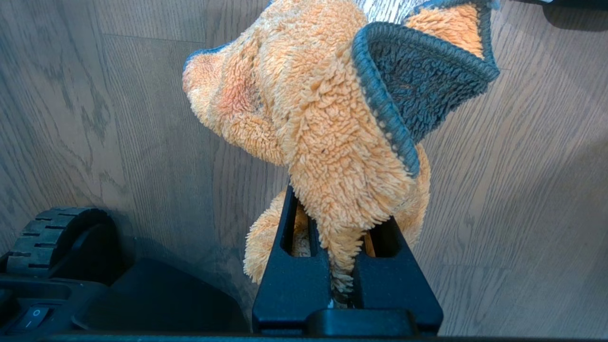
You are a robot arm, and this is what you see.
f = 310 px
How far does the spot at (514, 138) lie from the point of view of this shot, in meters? approx. 0.415 meters
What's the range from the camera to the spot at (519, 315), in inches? approx. 21.6 inches
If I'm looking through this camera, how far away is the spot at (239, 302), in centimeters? approx. 53.6 centimeters
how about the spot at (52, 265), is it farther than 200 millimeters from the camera yes
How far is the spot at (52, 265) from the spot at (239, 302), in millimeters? approx. 283 millimeters
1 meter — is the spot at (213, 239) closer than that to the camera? yes
